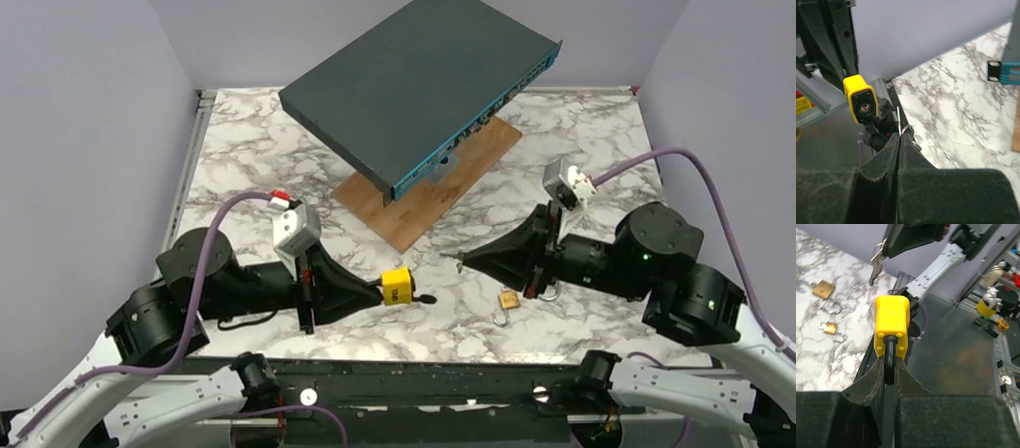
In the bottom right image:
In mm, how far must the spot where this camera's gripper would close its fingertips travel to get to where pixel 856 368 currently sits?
396

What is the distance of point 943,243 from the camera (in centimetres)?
72.6

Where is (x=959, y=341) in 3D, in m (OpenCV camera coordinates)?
(0.213, 0.020, 0.762)

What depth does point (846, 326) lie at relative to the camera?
0.576 metres

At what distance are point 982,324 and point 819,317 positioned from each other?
0.697 metres

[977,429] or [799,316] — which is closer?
[977,429]

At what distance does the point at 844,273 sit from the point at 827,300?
16.3 cm

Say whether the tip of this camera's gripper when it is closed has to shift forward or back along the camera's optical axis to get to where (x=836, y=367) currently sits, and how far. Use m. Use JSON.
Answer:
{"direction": "forward", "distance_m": 0.343}

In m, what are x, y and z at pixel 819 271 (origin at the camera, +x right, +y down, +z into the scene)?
(-0.324, -0.237, 0.652)

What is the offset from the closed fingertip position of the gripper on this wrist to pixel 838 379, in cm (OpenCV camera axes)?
(-17.3, 9.5, 32.9)

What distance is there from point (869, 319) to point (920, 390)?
572mm

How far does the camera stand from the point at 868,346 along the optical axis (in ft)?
1.872

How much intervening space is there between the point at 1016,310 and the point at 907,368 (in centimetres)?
145.8

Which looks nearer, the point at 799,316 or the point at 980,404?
the point at 980,404

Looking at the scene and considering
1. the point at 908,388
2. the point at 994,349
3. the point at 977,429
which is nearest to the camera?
the point at 977,429

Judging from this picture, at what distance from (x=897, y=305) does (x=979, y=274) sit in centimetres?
72.7

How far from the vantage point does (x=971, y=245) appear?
52.7cm

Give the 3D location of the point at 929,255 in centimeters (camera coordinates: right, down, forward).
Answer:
(8.8, -33.5, 77.1)

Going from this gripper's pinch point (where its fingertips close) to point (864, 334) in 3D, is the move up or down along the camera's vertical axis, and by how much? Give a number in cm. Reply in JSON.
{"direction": "up", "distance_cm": 2.7}

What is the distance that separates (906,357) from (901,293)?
0.208 metres

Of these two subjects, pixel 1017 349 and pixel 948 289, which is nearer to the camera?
pixel 948 289

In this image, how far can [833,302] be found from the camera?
0.604m

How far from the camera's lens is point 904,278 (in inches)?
33.07

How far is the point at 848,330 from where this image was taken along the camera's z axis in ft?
1.871

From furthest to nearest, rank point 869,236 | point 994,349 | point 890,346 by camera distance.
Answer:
point 994,349
point 869,236
point 890,346

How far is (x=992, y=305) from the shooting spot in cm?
89.9

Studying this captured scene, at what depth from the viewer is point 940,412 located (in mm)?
32
